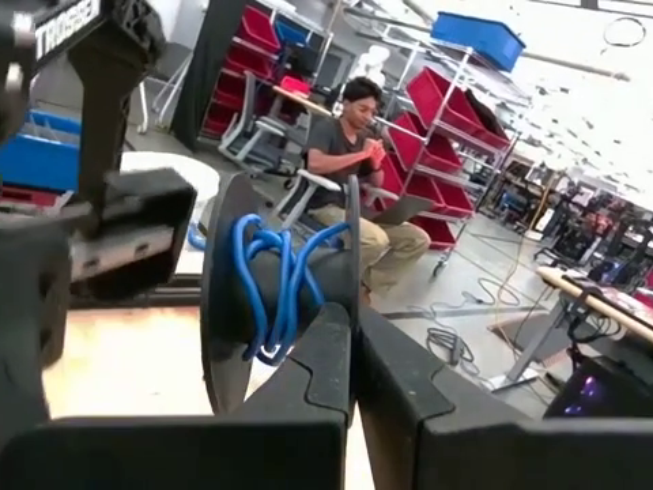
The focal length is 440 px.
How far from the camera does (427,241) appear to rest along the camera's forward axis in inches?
95.94

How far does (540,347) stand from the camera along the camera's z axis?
2727 millimetres

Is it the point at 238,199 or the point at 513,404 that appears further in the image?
the point at 513,404

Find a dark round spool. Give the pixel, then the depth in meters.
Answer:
[267, 294], 0.119 meters

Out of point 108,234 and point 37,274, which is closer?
point 37,274

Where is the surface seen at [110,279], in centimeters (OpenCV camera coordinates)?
(-9.2, 1.5, 18.3)

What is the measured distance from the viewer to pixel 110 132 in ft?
1.596

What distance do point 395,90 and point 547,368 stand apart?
230.5 cm

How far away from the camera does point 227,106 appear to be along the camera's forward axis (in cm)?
455.5

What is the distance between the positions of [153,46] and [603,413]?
260.4cm

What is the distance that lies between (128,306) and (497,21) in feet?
9.795

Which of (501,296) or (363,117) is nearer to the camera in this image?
(363,117)

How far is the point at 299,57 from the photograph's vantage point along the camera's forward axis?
475.7 centimetres

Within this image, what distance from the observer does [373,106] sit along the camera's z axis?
249.3cm

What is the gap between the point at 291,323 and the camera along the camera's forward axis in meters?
0.115

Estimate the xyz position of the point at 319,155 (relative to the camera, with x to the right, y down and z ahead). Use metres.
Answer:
(-0.043, -0.480, 2.372)

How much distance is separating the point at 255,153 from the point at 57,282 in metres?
3.710

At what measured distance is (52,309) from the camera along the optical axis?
130mm
